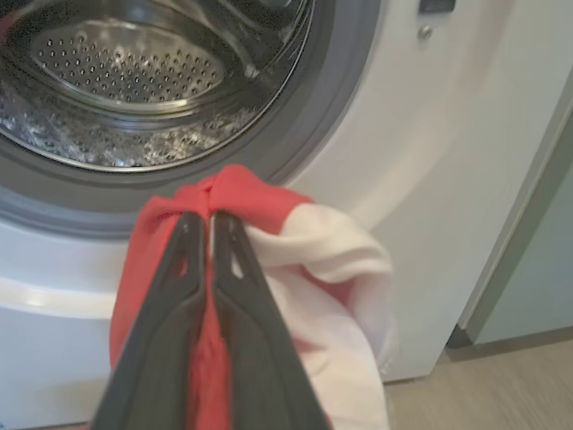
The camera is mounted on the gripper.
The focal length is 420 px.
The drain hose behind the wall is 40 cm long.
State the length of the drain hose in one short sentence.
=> The drain hose is 40 cm long.
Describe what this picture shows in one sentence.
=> A gripper holds a red and white cloth in front of the open drum of a white front-loading washing machine.
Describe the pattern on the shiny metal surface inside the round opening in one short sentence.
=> It is dotted with many small round holes.
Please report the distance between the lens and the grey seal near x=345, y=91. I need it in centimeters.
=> 28.6
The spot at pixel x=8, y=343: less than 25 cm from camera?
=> no
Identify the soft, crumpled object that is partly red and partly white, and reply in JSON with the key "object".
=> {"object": "cloth"}
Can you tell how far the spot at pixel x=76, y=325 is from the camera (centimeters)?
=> 37.5
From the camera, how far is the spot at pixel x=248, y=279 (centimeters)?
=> 8.2
